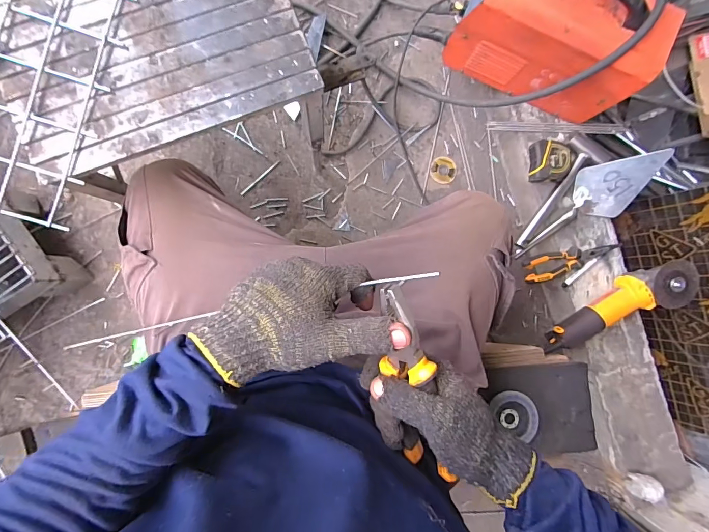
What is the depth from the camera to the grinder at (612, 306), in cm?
77.1
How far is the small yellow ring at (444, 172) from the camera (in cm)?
87.5
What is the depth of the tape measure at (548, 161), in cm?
77.4
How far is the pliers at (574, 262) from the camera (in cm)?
78.5
